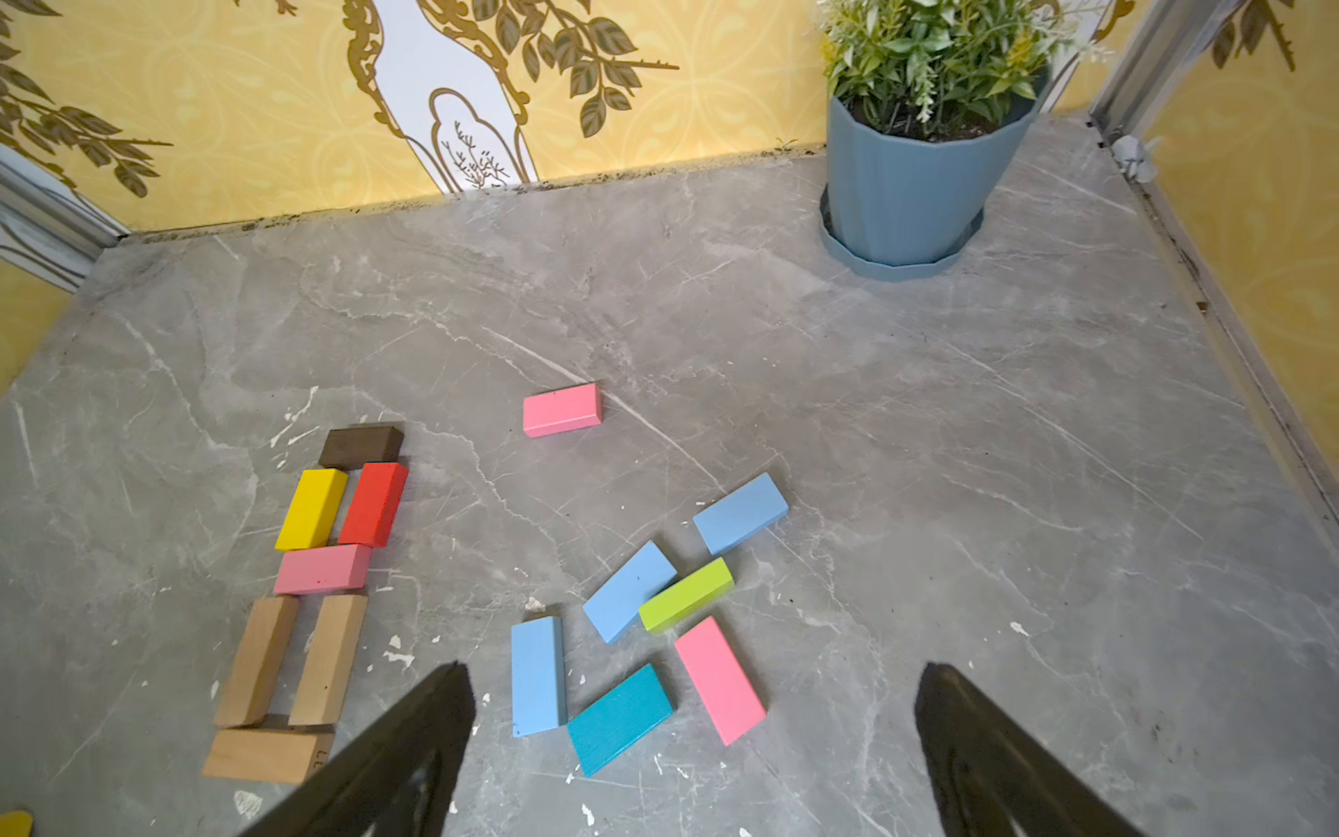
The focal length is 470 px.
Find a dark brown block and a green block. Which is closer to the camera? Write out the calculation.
Dark brown block: at (360, 444), depth: about 38.7 cm
Green block: at (685, 594), depth: about 29.7 cm
Depths: 29.7 < 38.7
Answer: green block
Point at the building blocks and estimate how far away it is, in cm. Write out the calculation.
Location: (322, 570)
Opposite edges: (279, 573), (368, 566)
Size in the image = sqrt((368 - 279)^2 + (573 - 566)^2) = 89 px
Real size: about 6.8 cm
Distance = focal length * real size / size in the image = 470 * 6.8 / 89 = 35.9 cm
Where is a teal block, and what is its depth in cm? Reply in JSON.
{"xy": [618, 720], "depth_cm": 28.4}
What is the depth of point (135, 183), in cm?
54.7
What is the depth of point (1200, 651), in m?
0.275
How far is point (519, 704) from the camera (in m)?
0.293
